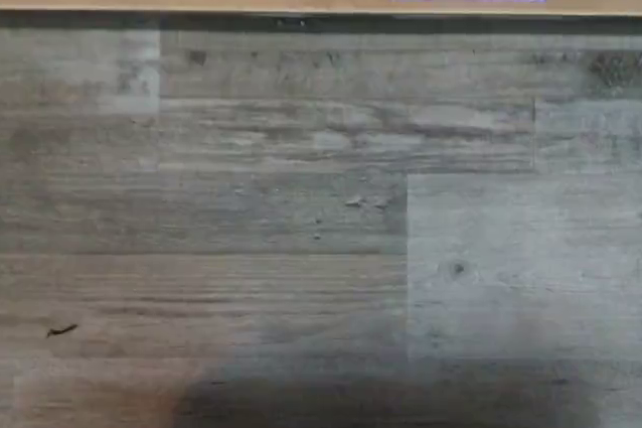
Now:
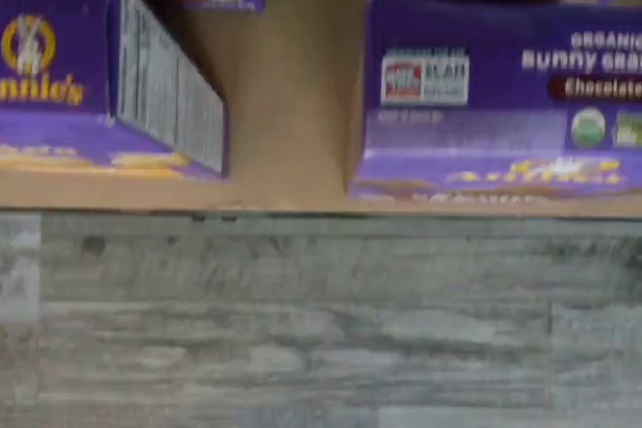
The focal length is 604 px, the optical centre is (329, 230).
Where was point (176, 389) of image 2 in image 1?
[259, 162]
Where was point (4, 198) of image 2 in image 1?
out of view
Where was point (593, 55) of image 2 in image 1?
out of view
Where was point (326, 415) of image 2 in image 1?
[368, 181]
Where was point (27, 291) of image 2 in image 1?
[150, 90]
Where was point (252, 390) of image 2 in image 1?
[314, 163]
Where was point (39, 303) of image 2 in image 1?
[159, 100]
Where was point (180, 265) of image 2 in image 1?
[261, 72]
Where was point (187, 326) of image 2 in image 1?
[267, 117]
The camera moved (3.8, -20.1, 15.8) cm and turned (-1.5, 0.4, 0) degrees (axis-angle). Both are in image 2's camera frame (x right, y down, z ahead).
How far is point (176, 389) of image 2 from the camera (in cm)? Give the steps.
Match in image 1: (259, 162)
Lens distortion: small
Without the rotation = (259, 162) rotated by (1.5, -0.4, 0) degrees = (254, 146)
Disparity in y = 146 - 389 = -243 px
Pixels from centre = 146 - 230 = -84 px
Depth = (focal length × move down - pixels from centre × move ahead) / disparity = (604 × (-20.1) - (-84) × 15.8) / (-243) = (-12140.4 - (-1327.2)) / (-243) = -10813.2 / (-243) = 44.5 cm
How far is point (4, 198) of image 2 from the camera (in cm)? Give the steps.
Match in image 1: out of view, so can't triangulate
Estimated depth ≈ 38.1 cm
